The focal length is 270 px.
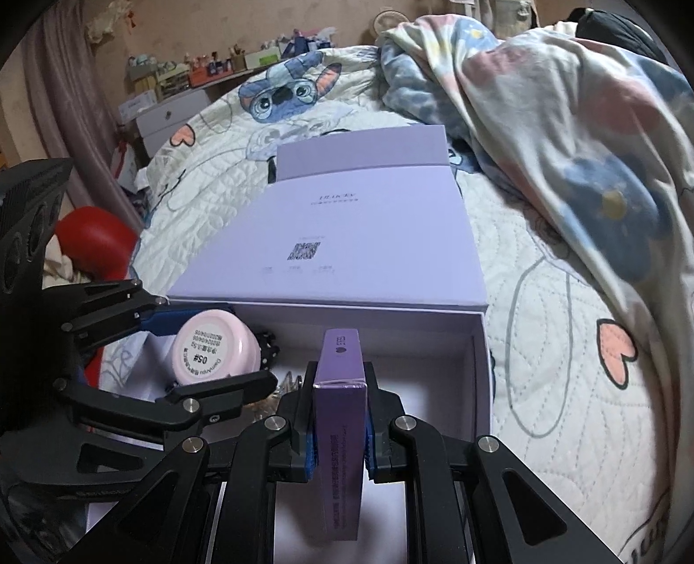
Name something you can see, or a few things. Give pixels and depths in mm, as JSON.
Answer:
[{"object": "slim purple carton", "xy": [341, 394], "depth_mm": 69}, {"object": "quilted cartoon-print bedspread", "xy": [567, 350], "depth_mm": 143}, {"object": "open lavender cardboard box", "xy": [476, 372], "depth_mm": 119}]

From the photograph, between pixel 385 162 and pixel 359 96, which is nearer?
pixel 385 162

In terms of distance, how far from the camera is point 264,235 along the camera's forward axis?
0.708 ft

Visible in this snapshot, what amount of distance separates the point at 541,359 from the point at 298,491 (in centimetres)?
17.7

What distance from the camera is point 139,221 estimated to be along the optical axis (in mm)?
1090

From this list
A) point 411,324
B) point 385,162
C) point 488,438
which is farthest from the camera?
point 385,162

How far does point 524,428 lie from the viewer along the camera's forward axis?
0.120 m

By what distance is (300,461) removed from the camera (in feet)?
0.207

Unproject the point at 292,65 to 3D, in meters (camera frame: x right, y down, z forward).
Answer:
(-0.120, -0.496, 0.468)

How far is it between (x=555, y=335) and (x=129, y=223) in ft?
5.073

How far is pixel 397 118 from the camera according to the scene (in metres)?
0.427

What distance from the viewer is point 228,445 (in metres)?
0.067

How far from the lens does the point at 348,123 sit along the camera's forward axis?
0.416 m

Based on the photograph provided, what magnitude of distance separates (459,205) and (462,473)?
0.189 m

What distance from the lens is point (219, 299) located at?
0.167 metres

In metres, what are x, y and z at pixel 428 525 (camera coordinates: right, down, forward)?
(0.018, 0.050, 0.038)

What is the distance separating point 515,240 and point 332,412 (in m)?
0.236

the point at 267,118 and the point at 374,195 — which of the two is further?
the point at 267,118
